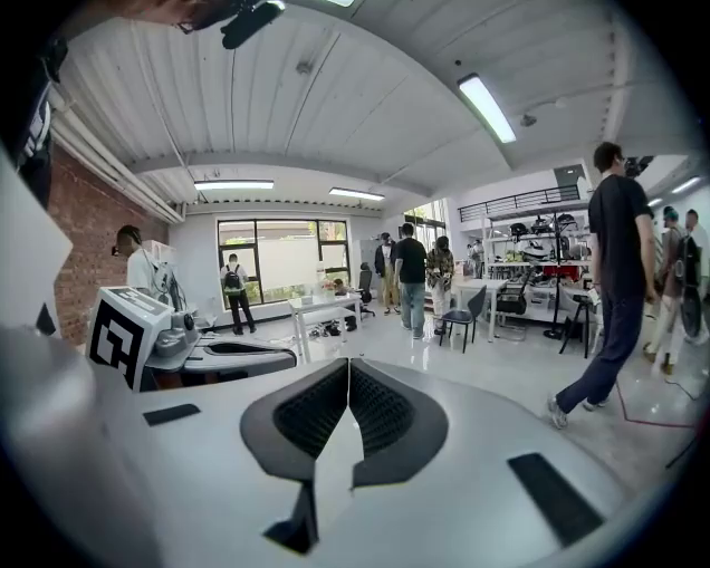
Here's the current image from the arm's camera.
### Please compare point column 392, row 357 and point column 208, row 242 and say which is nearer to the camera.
point column 392, row 357

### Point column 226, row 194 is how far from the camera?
roughly 2.77 m

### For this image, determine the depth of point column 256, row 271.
roughly 3.87 m

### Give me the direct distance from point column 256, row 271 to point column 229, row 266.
roughly 0.82 m

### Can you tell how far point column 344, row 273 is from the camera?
roughly 5.11 m

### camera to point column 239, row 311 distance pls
roughly 3.38 m

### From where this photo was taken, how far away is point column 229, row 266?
roughly 3.08 m

